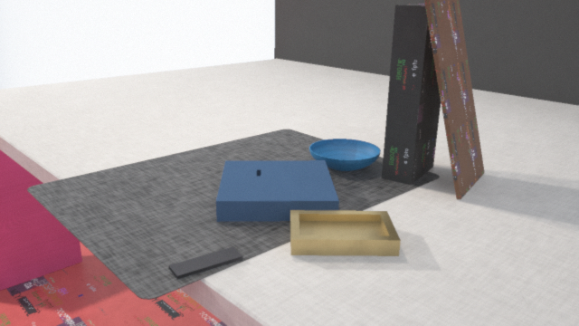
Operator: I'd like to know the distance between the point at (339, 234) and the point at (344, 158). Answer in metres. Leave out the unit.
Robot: 0.246
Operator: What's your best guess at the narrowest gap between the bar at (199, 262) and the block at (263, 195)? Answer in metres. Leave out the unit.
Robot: 0.060
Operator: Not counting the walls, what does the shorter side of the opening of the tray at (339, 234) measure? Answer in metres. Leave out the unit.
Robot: 0.046
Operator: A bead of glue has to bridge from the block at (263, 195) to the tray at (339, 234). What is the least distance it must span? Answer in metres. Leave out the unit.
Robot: 0.008
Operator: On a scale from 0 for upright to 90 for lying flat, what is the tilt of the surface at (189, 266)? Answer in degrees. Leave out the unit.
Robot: 89
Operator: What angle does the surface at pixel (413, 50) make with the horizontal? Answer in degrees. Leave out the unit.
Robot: 90
